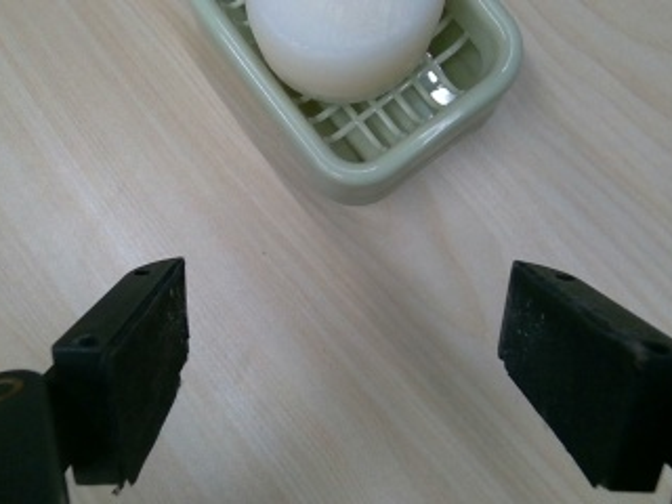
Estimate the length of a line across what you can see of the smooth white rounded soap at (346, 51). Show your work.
True size: about 5.3 cm
Opposite edges: (261, 51), (425, 51)
Apparent size = 425 - 261 = 164 px
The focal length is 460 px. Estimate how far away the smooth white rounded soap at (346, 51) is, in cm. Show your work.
Distance from the camera = focal length * true size / apparent size = 460 * 5.3 / 164 = 14.9 cm
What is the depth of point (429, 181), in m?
0.187
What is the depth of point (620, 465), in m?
0.067
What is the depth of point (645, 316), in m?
0.176
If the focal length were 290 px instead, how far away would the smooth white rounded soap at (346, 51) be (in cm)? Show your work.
Distance from the camera = focal length * true size / apparent size = 290 * 5.3 / 164 = 9.4 cm
